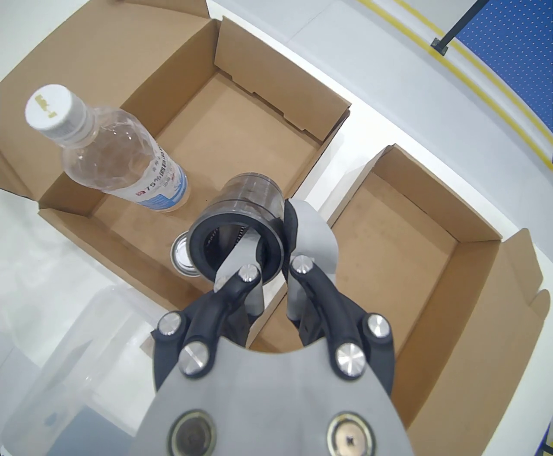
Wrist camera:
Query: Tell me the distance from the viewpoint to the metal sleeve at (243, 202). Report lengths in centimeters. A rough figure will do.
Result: About 10 centimeters
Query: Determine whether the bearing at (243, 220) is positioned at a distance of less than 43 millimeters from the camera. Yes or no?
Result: No
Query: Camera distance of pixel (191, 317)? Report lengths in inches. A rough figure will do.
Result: About 3 inches
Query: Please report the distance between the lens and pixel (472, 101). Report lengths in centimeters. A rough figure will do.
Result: About 147 centimeters
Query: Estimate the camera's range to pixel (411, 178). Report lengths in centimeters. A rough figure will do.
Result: About 29 centimeters
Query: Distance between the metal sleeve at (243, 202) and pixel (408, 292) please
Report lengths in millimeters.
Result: About 321 millimeters
